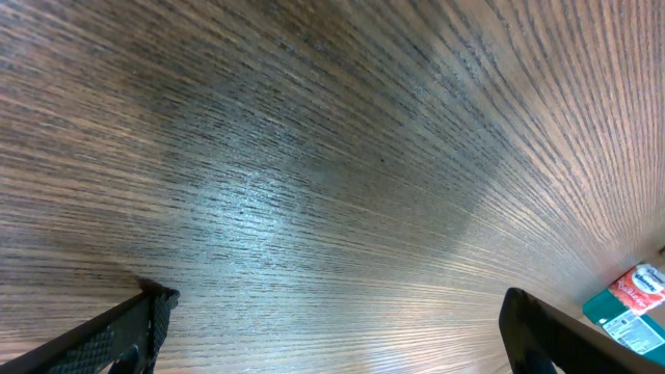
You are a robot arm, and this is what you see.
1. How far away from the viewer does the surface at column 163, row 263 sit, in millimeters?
Roughly 90 mm.
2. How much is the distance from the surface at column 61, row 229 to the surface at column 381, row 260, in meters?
The distance is about 0.107 m.
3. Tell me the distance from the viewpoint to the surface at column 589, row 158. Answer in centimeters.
About 16.0 cm.
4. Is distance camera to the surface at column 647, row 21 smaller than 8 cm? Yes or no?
no
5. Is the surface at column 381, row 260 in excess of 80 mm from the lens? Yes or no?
yes
